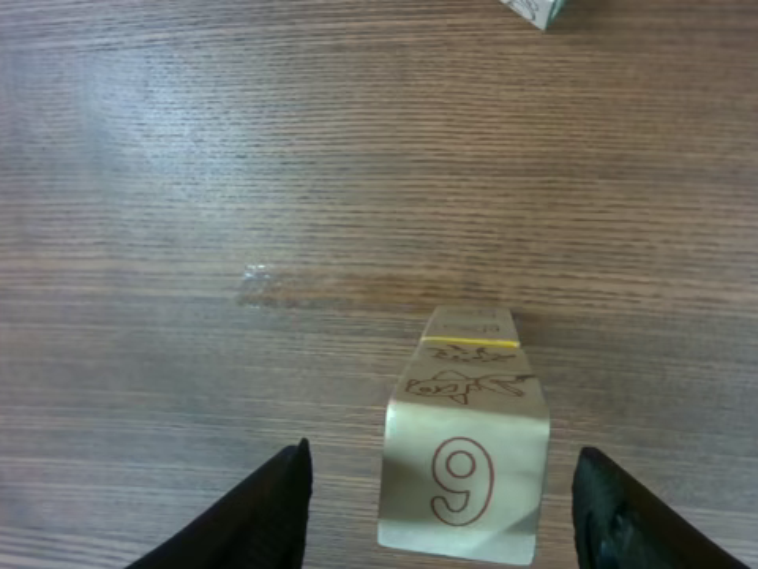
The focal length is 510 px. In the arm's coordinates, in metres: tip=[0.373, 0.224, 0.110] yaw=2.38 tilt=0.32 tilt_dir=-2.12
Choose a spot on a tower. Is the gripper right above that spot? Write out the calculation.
Tower: at (466, 455)
Where the gripper would land: (441, 471)
Error right in the picture: about 0.005 m
Error up in the picture: about 0.003 m
Picture right, in the arm's axes = (cos(yaw), sin(yaw)) = (cos(2.38), sin(2.38)) = (-0.724, 0.690)
Picture up, in the arm's axes = (-sin(yaw), cos(yaw)) = (-0.690, -0.724)
Move = error right * picture right + error up * picture up = 0.005 * (-0.724, 0.690) + 0.003 * (-0.690, -0.724) = (-0.006, 0.001) m
Target = tip + move = (0.373, 0.224) + (-0.006, 0.001) = (0.367, 0.225) m
Distance to move = sqrt((-0.006)^2 + 0.001^2) = 0.006 m
Lined up (within 0.02 m)? 0.006 < 0.02, so yes
